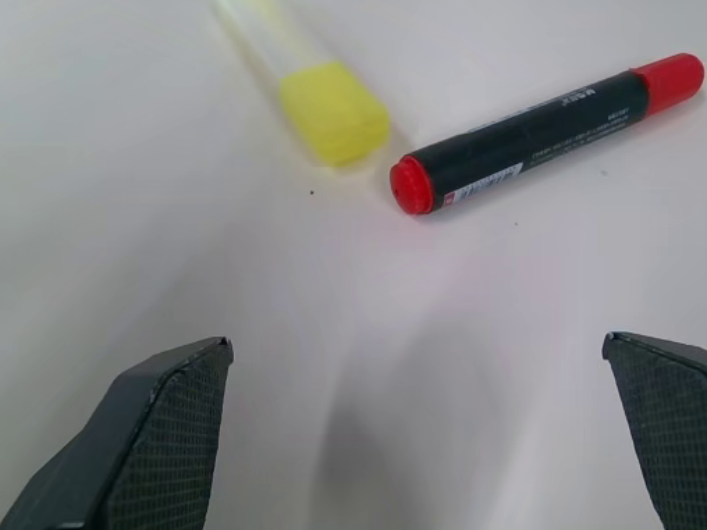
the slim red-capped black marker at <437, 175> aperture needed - 1.7 cm
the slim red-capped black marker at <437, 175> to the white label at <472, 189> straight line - 1.4 cm
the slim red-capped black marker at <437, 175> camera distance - 15.4 cm
